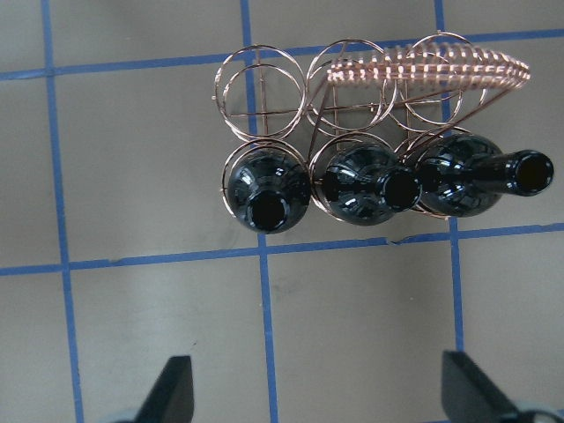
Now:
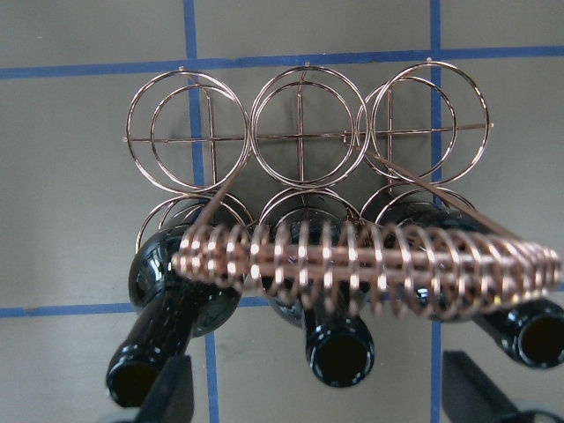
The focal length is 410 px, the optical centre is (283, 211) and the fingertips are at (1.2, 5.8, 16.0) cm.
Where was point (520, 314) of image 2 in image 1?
[513, 160]
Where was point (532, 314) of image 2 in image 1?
[520, 157]
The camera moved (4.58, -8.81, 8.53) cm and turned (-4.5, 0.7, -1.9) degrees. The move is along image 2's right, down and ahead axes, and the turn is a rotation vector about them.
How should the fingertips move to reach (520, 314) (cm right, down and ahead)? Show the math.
In image 1: (513, 160)
Lens distortion: small
With the camera's turn undone = (513, 160) rotated by (4.5, -0.7, 1.9) degrees = (511, 135)
Shift in y = 135 - 314 = -179 px
Pixels from centre = 135 - 211 = -76 px
Depth = (focal length × move down - pixels from centre × move ahead) / shift = (410 × (-8.81) - (-76) × 8.53) / (-179) = (-3612.1 - (-648.28)) / (-179) = -2963.82 / (-179) = 16.6 cm
Right of the camera = (x - centre x) × depth / focal length = (520 - 283) × 16.6 / 410 = 9.6 cm
Down from the camera = (y - centre y) × depth / focal length = (314 - 211) × 16.6 / 410 = 4.2 cm
Offset = (right, down, depth) - fingertips = (9.6, 4.2, 16.6) - (1.2, 5.8, 16.0) = (8.4, -1.6, 0.6) cm
Would closing now pinch that exact spot? no
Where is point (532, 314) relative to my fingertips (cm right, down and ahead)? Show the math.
In image 1: (520, 157)
Lens distortion: small
With the camera's turn undone = (520, 157) rotated by (4.5, -0.7, 1.9) degrees = (519, 132)
Shift in y = 132 - 314 = -182 px
Pixels from centre = 132 - 211 = -79 px
Depth = (focal length × move down - pixels from centre × move ahead) / shift = (410 × (-8.81) - (-79) × 8.53) / (-182) = (-3612.1 - (-673.87)) / (-182) = -2938.23 / (-182) = 16.1 cm
Right of the camera = (x - centre x) × depth / focal length = (532 - 283) × 16.1 / 410 = 9.8 cm
Down from the camera = (y - centre y) × depth / focal length = (314 - 211) × 16.1 / 410 = 4.0 cm
Offset = (right, down, depth) - fingertips = (9.8, 4.0, 16.1) - (1.2, 5.8, 16.0) = (8.6, -1.8, 0.1) cm
Would closing now pinch that exact spot? no
